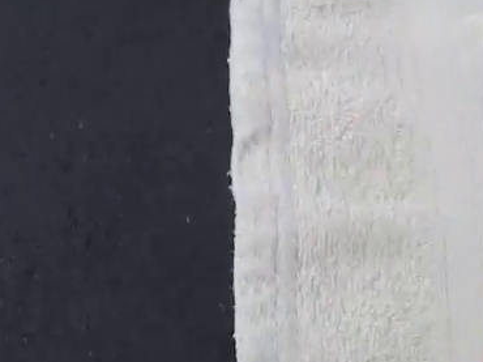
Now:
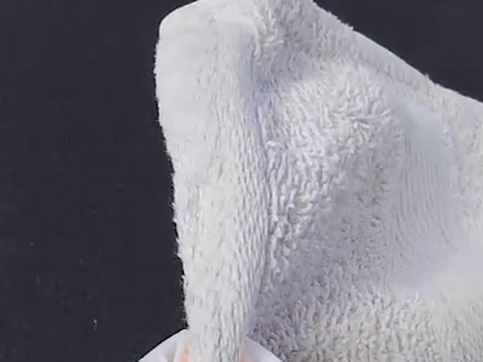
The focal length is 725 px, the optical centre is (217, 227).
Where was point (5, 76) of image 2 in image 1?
out of view
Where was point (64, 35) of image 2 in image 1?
out of view
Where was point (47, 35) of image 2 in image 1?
out of view
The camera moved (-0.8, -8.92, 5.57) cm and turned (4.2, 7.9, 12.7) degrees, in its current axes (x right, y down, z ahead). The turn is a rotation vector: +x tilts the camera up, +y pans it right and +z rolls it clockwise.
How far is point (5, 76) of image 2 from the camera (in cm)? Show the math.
Same point in image 1: out of view, so can't triangulate
Depth ≈ 23.7 cm
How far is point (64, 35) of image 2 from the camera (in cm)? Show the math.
Same point in image 1: out of view, so can't triangulate
Depth ≈ 24.8 cm
